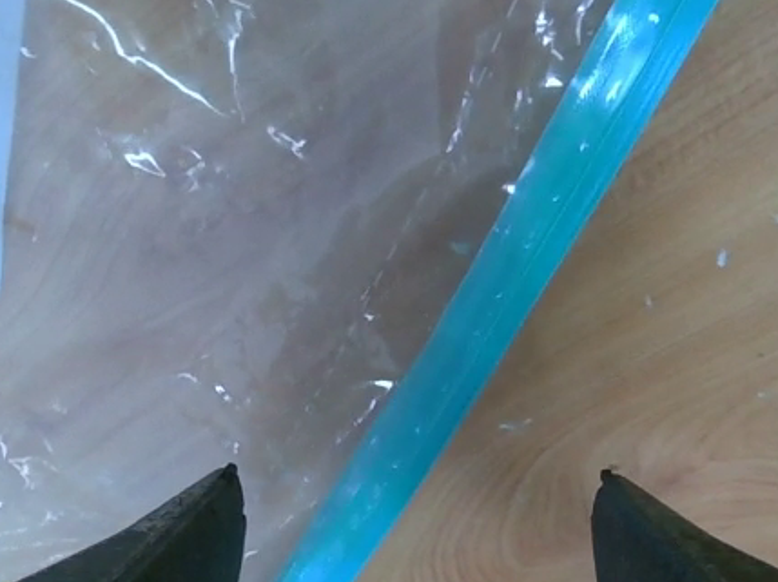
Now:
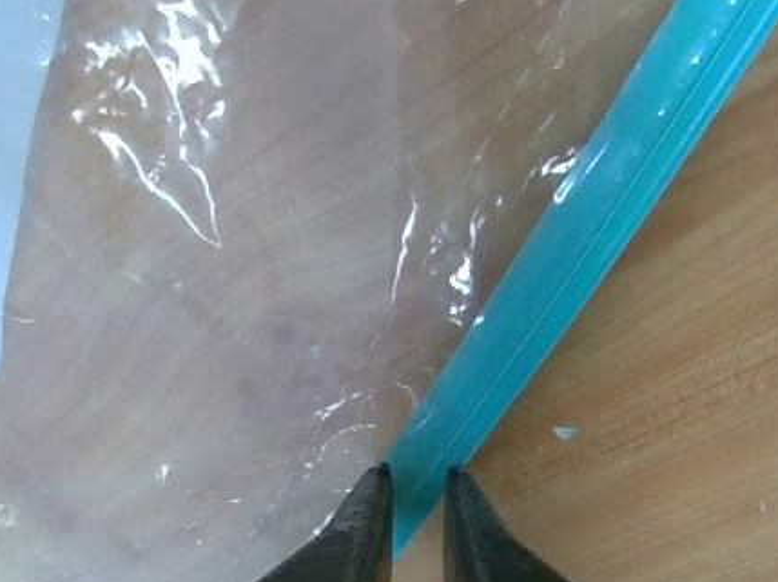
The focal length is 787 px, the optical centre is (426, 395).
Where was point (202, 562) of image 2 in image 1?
[117, 425]
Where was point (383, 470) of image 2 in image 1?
moved
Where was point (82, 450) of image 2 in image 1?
out of view
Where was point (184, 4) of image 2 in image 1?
out of view
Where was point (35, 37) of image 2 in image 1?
out of view
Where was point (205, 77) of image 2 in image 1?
out of view
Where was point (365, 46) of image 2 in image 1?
out of view
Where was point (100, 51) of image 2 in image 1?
out of view
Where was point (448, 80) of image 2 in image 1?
out of view
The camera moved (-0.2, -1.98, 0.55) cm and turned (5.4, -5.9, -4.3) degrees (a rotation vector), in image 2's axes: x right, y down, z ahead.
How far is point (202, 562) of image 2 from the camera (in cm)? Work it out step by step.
Same point in image 1: (117, 425)
Lens distortion: small
Without the rotation = (117, 425) rotated by (-5.4, 5.9, 4.3) degrees = (201, 478)
Disparity in y = 478 - 562 = -84 px
Pixels from centre = 478 - 395 = 83 px
Depth = (focal length × move down - pixels from centre × move ahead) / disparity = (787 × (-1.98) - 83 × 0.55) / (-84) = (-1558.26 - 45.65) / (-84) = -1603.91 / (-84) = 19.1 cm
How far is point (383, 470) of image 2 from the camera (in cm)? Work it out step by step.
Same point in image 1: it moved, so can't triangulate
Depth ≈ 14.8 cm
